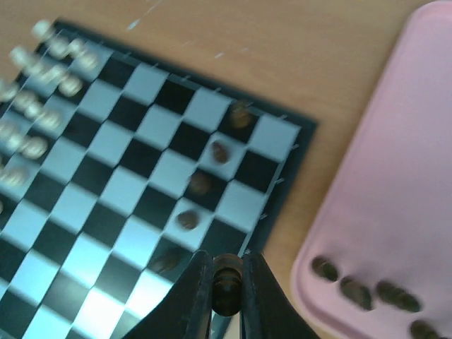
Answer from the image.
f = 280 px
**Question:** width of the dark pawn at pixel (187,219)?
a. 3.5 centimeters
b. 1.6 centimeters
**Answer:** b

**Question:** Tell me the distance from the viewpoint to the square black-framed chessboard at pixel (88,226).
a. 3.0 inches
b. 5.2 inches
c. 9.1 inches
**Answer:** c

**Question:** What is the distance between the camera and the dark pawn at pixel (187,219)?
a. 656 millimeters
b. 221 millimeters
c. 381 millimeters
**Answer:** b

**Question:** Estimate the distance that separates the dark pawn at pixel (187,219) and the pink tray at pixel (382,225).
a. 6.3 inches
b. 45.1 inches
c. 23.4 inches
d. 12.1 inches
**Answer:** a

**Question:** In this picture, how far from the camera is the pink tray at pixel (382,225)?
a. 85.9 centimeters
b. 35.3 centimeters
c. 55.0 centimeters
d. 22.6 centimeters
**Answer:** d

